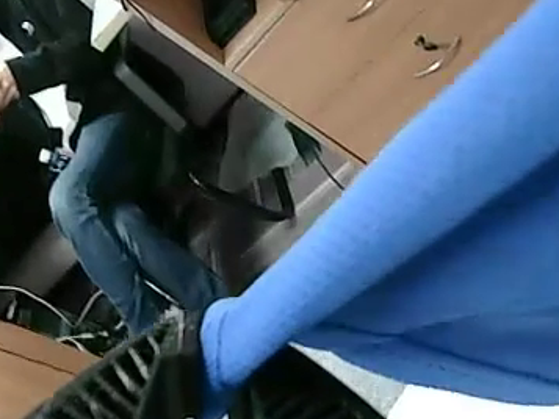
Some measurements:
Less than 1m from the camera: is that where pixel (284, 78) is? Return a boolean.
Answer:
false
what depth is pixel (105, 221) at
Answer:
1.80m
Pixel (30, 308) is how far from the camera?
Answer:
2.55m
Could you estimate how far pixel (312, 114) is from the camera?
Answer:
1.49m
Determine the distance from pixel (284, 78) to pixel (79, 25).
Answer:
0.80m
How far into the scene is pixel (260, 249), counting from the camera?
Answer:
2.14m
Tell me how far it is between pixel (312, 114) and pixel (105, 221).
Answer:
0.65m
